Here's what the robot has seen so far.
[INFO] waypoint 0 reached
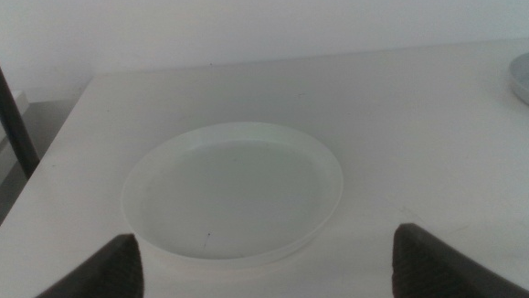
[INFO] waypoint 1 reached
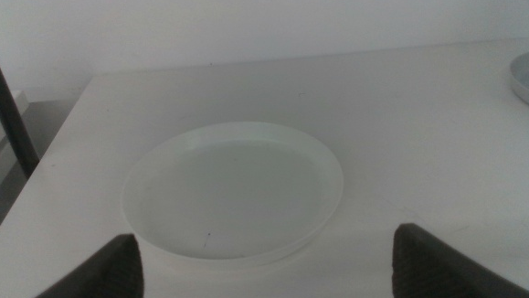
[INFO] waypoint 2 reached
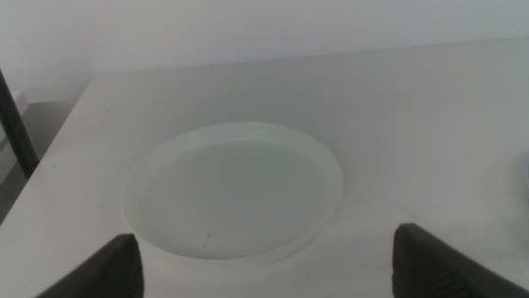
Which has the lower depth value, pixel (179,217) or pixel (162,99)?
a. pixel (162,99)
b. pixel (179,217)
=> b
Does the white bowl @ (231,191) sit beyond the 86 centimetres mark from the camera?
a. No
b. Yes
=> a
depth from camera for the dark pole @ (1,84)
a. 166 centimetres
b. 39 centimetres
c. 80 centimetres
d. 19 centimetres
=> b
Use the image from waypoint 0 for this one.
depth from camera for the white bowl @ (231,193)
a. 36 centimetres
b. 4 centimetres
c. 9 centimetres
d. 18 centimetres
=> a
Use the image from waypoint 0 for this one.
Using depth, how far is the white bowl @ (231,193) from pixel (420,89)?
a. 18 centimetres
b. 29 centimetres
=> b
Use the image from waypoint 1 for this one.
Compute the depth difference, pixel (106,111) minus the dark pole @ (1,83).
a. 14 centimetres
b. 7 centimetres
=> a
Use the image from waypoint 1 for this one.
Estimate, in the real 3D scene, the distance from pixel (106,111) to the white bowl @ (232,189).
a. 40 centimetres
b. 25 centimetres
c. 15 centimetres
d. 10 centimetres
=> b
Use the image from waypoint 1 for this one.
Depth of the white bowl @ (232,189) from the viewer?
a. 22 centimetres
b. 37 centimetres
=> b
